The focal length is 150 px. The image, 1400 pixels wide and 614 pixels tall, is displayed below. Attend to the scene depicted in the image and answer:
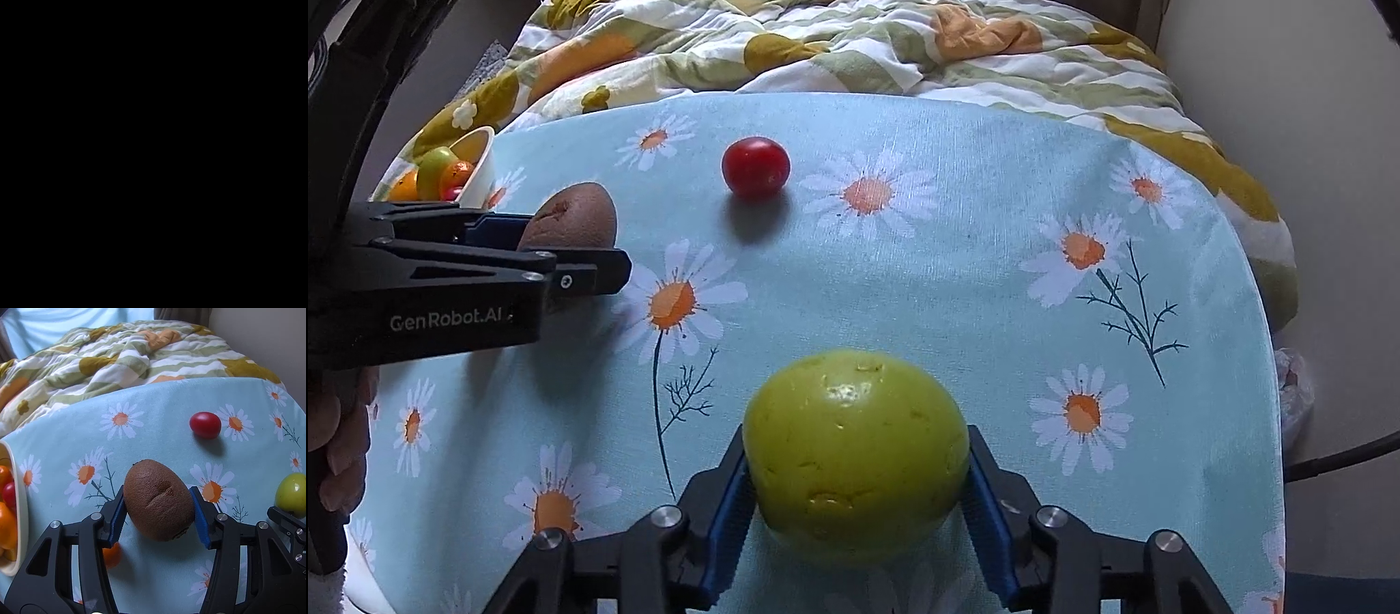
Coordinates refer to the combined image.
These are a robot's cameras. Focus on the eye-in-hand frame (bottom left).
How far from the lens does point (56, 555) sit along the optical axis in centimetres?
4.7

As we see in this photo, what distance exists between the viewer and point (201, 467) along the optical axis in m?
0.145

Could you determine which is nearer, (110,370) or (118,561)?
(118,561)

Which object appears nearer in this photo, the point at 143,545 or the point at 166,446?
the point at 143,545

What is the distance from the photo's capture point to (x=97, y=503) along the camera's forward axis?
0.134 meters

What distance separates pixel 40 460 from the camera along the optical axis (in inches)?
5.89

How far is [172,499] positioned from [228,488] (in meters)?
0.080

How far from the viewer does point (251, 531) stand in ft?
0.212

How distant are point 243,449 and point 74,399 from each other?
49.1 cm

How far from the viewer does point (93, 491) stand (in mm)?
138

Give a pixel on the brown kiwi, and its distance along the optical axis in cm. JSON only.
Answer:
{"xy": [158, 500], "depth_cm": 9.2}

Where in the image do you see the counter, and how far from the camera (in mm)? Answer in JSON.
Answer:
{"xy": [160, 430], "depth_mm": 160}

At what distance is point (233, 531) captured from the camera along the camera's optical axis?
63mm

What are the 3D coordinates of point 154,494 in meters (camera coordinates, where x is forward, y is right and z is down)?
(0.093, 0.001, 0.022)

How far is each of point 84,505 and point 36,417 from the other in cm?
47.2

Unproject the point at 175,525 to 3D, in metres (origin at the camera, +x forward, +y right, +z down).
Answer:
(0.090, 0.014, 0.044)

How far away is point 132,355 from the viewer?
39.6 centimetres

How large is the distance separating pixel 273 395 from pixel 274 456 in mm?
144

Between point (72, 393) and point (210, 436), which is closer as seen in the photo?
point (210, 436)
